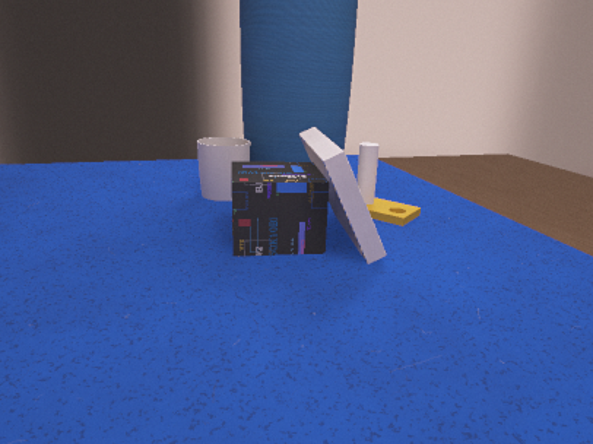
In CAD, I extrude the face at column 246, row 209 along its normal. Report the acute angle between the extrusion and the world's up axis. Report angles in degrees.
around 90 deg
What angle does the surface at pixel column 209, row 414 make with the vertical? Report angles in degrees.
around 90 deg
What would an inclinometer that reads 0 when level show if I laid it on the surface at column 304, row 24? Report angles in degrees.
around 90 deg
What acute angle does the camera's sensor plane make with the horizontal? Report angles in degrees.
around 70 deg
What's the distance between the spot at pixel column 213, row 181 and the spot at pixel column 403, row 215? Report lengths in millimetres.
around 211 millimeters
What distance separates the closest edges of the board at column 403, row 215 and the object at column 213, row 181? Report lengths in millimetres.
around 108 millimeters
